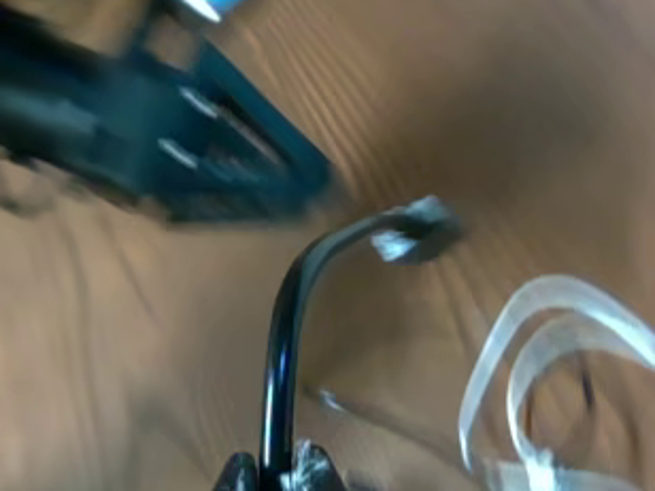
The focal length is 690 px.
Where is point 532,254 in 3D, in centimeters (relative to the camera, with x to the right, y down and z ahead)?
(12.8, 0.6, 44.9)

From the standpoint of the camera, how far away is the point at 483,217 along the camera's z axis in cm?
47.5

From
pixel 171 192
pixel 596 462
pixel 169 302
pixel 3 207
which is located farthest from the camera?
pixel 3 207

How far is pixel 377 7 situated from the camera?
615 millimetres

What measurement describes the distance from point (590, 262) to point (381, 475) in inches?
7.08

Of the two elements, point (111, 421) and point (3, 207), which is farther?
point (3, 207)

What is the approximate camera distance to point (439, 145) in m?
0.517

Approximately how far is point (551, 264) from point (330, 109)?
228 mm

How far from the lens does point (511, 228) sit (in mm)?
463

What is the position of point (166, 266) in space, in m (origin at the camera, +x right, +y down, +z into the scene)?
(-0.133, 0.018, 0.559)

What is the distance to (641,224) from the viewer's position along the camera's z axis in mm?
434

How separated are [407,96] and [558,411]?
0.269 metres

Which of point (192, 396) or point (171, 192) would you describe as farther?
point (192, 396)

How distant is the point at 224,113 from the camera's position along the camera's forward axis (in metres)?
0.271

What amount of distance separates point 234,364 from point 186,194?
0.250 metres

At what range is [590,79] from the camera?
0.497 m

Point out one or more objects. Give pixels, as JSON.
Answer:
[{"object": "black cable", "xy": [283, 343]}]

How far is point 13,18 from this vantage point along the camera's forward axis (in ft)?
0.933
